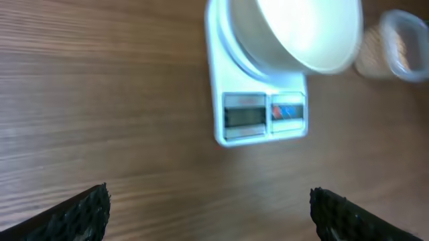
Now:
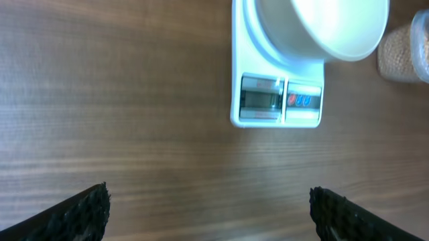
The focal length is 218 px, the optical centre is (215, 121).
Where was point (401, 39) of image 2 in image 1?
[374, 37]
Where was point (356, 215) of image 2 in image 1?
on the gripper
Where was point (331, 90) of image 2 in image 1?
[314, 94]
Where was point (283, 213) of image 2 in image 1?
[280, 227]
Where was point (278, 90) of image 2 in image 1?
[261, 104]
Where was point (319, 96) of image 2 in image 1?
[302, 104]
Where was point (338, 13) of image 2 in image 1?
[312, 21]
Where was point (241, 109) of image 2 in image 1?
[226, 129]
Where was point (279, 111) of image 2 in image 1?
[264, 126]
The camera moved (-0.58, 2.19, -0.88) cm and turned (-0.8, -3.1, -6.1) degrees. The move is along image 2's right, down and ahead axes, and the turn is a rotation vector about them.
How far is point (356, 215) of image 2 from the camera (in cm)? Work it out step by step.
In image 1: it moves with the camera, so can't triangulate
Estimated depth ≈ 7.0 cm
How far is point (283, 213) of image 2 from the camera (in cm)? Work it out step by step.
In image 1: (280, 227)
Lens distortion: small
Without the rotation = (280, 227) rotated by (0.8, 3.1, 6.1) degrees = (281, 232)
Shift in y = 232 - 213 = 19 px
Pixels from centre = 232 - 121 = 111 px
Depth = (focal length * move down - pixels from centre * move ahead) / shift = (218 * 2.19 - 111 * (-0.88)) / 19 = (477.42 - (-97.68)) / 19 = 575.1 / 19 = 30.3 cm
